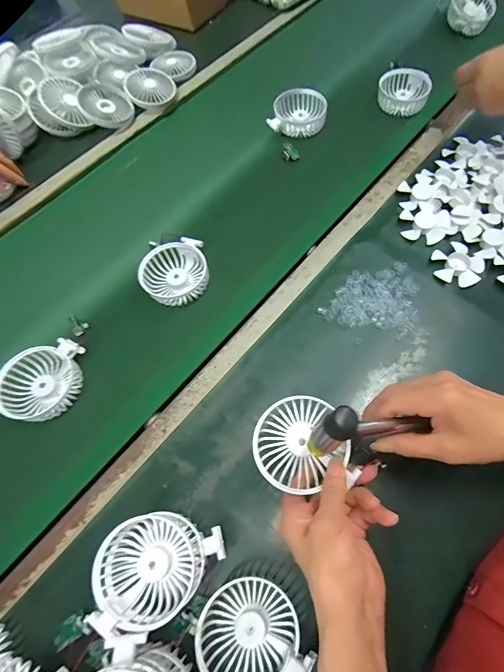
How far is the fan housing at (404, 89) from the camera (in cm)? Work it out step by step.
Edge pixels: (377, 88), (432, 88)
Real span: about 9.8 cm
Apparent span = 432 - 377 = 55 px
Focal length: about 330 px
Distance = focal length * real span / apparent span = 330 * 9.8 / 55 = 58.8 cm
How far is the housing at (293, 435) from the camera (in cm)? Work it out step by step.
Edge pixels: (301, 395), (301, 495)
Real span: about 9.9 cm
Apparent span = 495 - 395 = 100 px
Distance = focal length * real span / apparent span = 330 * 9.9 / 100 = 32.7 cm
